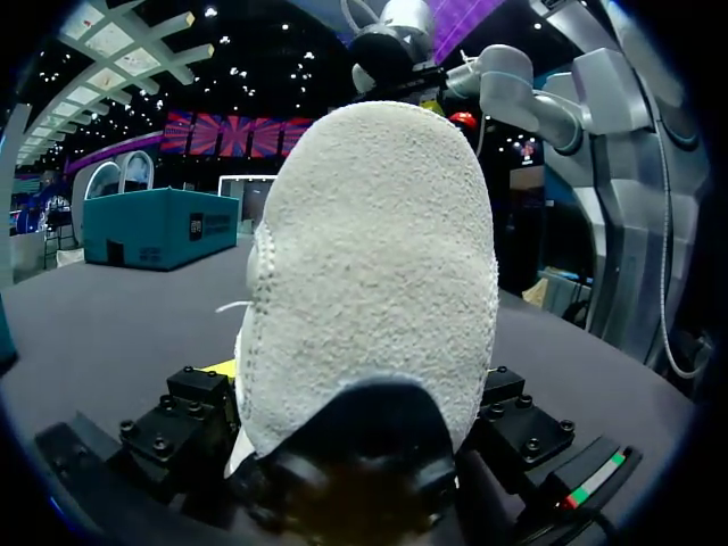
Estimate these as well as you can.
- further back: pixel 469,294 or pixel 193,121: pixel 193,121
- foreground pick, pixel 278,145 vs pixel 352,158: pixel 352,158
- range to pixel 358,223: 5 cm
- farthest of pixel 534,317 and pixel 171,317: pixel 534,317
- pixel 193,121–pixel 278,145 distance: 240 cm
- measured distance pixel 534,317 to pixel 171,317: 44 cm
- 3D dist pixel 469,294 to pixel 358,223: 3 cm
